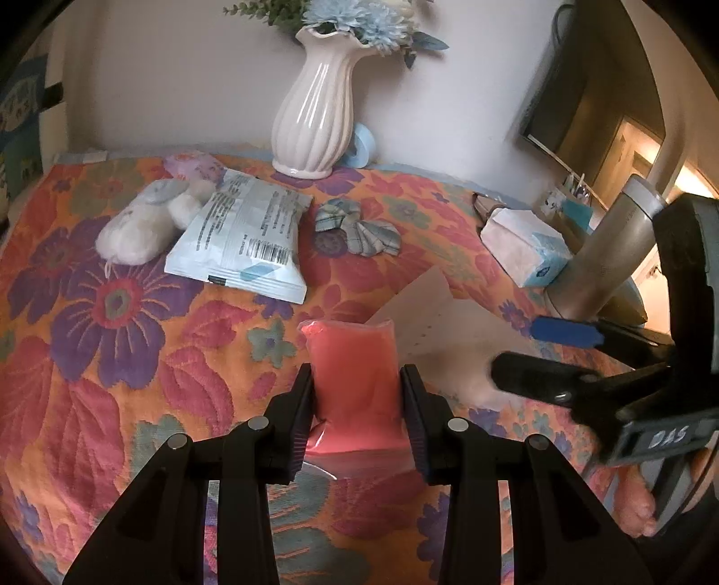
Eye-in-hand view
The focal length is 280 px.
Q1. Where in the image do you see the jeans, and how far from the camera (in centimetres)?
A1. No jeans in view, so I can't say.

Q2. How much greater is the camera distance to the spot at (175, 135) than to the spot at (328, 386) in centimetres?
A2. Roughly 16.9 cm.

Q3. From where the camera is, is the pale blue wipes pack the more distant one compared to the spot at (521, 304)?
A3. No.

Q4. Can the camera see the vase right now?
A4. Yes.

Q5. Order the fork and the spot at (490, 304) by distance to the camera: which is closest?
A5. I don't see any fork in this image.

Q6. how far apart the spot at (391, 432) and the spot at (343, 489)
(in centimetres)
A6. Roughly 3.8 cm.

